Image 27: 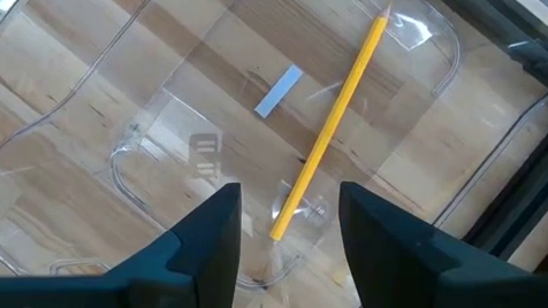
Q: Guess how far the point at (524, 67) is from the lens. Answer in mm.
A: 262 mm
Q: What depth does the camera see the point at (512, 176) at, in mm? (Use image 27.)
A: 271 mm
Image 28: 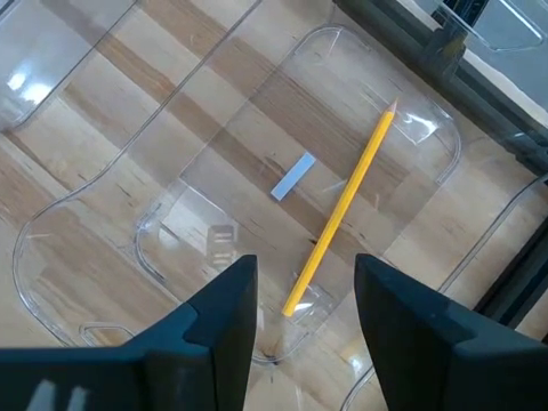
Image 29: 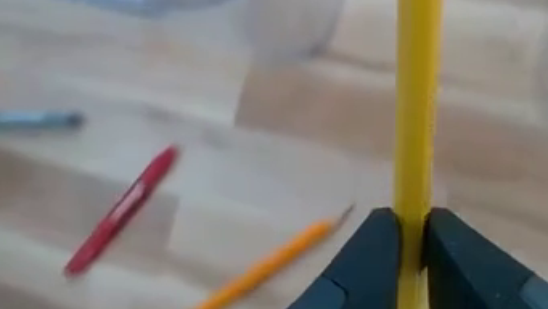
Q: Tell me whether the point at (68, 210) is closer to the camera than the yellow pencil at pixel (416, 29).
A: no
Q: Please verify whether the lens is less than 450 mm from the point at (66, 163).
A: yes
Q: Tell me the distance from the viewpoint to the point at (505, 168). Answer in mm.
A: 240 mm
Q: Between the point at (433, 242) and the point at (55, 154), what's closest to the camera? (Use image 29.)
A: the point at (433, 242)
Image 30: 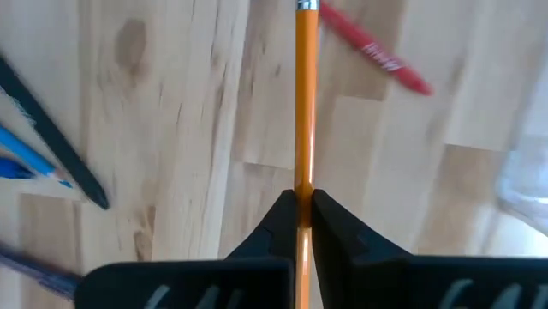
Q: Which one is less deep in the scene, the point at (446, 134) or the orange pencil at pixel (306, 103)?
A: the orange pencil at pixel (306, 103)
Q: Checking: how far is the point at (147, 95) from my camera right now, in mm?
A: 169 mm
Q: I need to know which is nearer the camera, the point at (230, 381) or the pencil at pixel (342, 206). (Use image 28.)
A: the point at (230, 381)
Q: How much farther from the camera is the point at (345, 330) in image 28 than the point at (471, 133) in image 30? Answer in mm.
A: 99 mm
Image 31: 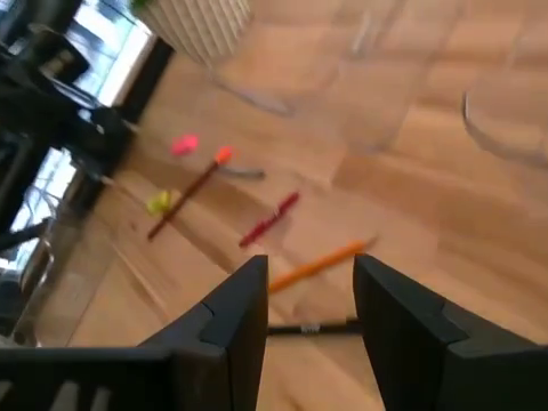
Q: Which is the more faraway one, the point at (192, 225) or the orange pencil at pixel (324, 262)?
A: the point at (192, 225)
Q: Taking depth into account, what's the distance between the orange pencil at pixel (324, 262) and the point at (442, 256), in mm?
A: 101 mm
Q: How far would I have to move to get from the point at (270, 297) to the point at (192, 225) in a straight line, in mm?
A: 167 mm
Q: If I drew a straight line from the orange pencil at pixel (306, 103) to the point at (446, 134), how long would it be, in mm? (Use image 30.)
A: 127 mm
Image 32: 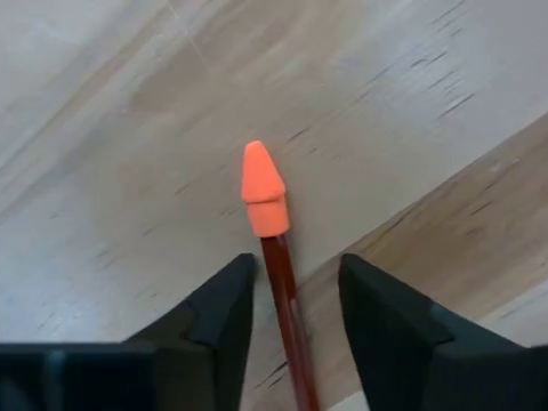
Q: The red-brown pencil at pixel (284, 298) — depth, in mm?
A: 100 mm
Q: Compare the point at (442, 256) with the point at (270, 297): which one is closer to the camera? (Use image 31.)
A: the point at (442, 256)
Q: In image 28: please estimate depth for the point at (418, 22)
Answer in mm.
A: 258 mm
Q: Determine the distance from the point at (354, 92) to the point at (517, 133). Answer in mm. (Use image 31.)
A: 162 mm
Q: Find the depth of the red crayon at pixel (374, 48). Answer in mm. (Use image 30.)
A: 164 mm
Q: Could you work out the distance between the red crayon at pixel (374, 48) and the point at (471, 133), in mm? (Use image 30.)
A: 82 mm
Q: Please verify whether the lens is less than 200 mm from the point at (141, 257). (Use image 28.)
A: no
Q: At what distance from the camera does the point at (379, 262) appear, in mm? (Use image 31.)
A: 96 mm
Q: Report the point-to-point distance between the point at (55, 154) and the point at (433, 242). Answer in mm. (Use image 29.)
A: 278 mm
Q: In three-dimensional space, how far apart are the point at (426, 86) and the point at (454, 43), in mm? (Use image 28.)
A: 33 mm
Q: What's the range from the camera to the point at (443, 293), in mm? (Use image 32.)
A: 107 mm
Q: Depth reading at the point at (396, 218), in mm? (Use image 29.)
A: 99 mm
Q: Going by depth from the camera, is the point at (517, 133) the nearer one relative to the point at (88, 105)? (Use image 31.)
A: yes
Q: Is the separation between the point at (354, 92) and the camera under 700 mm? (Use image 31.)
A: yes
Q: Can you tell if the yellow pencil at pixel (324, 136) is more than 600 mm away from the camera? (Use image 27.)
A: no
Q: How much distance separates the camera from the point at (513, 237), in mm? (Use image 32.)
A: 102 mm
